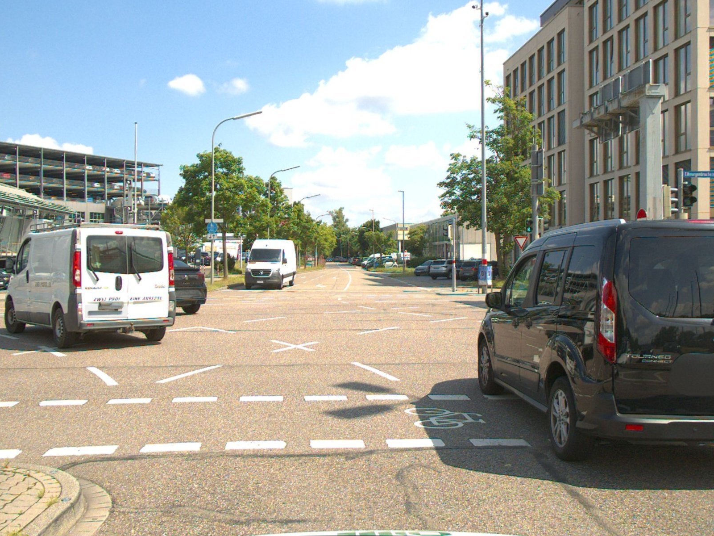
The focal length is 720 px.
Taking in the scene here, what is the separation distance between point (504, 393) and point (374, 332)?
21.7 ft

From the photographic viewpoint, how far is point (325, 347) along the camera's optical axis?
480 inches

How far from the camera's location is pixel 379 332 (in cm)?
1440

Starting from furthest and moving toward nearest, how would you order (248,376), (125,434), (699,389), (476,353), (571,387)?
(476,353), (248,376), (125,434), (571,387), (699,389)

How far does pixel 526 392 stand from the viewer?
283 inches

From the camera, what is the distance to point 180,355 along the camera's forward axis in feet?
36.7

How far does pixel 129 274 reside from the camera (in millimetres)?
11836

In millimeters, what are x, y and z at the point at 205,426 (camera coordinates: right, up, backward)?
(-1420, -1410, -6741)

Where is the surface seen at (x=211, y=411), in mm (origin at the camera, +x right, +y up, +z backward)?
(-1462, -1374, -7243)

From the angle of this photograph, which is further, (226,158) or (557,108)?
(557,108)

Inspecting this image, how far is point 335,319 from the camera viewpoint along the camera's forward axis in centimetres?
1708

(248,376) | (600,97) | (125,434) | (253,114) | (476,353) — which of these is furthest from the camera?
(253,114)

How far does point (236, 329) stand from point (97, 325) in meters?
3.94

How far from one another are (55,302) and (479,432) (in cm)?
856

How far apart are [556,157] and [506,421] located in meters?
64.1

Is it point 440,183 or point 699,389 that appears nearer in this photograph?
point 699,389

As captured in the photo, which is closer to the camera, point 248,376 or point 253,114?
point 248,376

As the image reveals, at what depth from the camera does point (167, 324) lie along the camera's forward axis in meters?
12.2

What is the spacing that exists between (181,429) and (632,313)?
13.0 feet

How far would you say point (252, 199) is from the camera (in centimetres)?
4264

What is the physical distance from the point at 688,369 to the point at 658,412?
58 centimetres

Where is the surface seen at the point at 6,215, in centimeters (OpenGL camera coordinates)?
(-3173, 454, -6507)

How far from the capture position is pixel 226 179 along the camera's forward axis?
1677 inches
